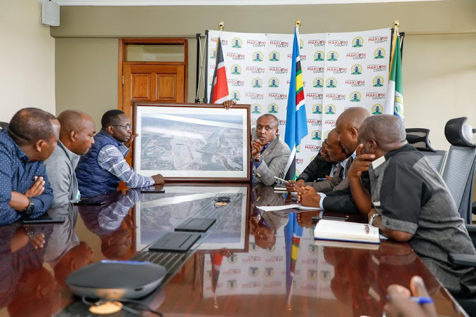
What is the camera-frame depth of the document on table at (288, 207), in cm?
200.8
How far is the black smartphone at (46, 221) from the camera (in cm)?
153.0
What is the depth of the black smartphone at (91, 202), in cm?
200.4
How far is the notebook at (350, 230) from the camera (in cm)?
134.8
